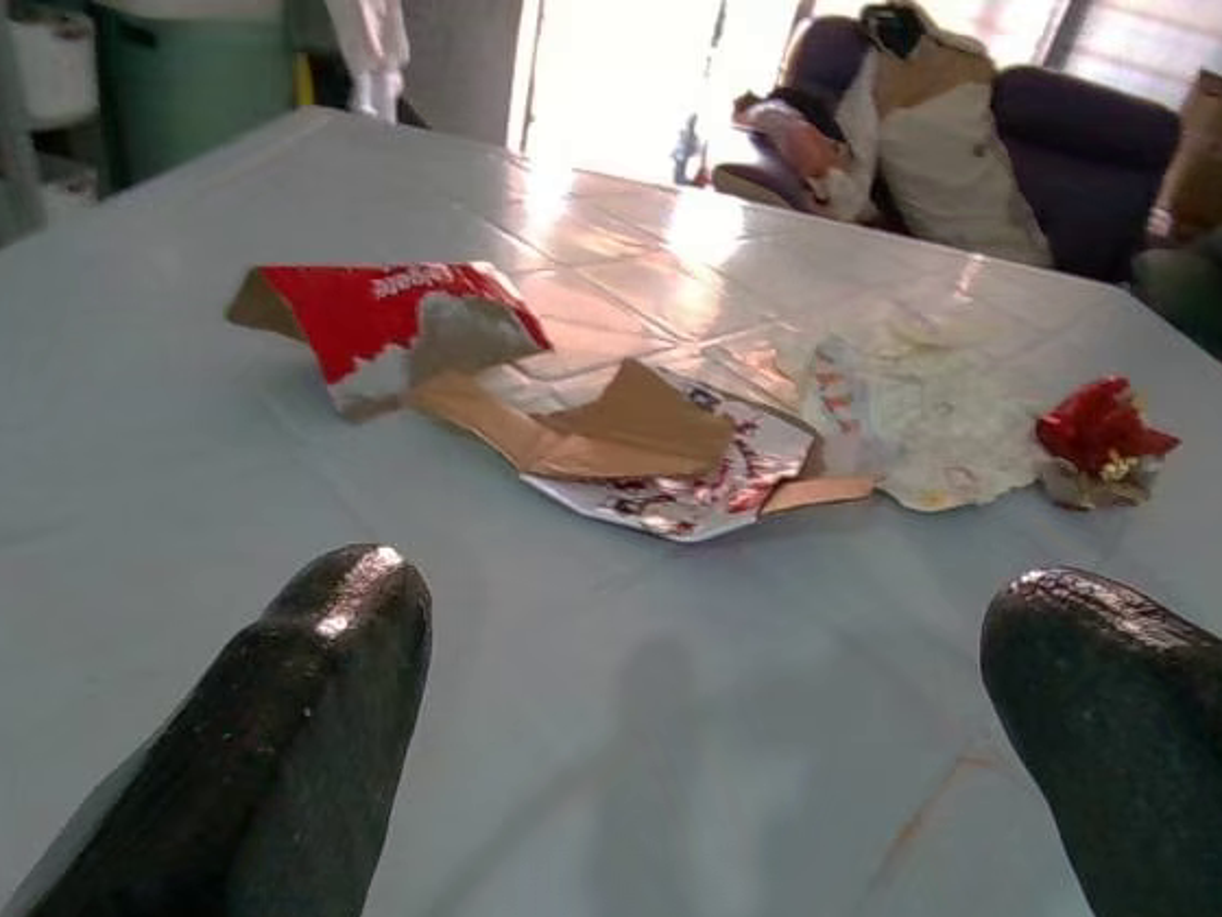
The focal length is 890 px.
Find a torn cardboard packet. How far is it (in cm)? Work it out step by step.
Location: (668, 457)
Endpoints: (426, 381), (820, 503)
Apparent size = √((820 − 426)² + (503 − 381)²) = 412 px
Real size ≈ 15.2 cm
Distance from the camera = focal length × real size / apparent size = 890 × 15.2 / 412 = 32.8 cm
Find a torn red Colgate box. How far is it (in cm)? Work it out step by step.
Location: (387, 328)
Endpoints: (387, 266), (391, 408)
Apparent size = √((391 − 387)² + (408 − 266)²) = 142 px
Real size ≈ 5.6 cm
Distance from the camera = focal length × real size / apparent size = 890 × 5.6 / 142 = 35.1 cm
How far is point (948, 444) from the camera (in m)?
0.415
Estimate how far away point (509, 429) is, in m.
0.325
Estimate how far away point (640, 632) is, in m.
0.265
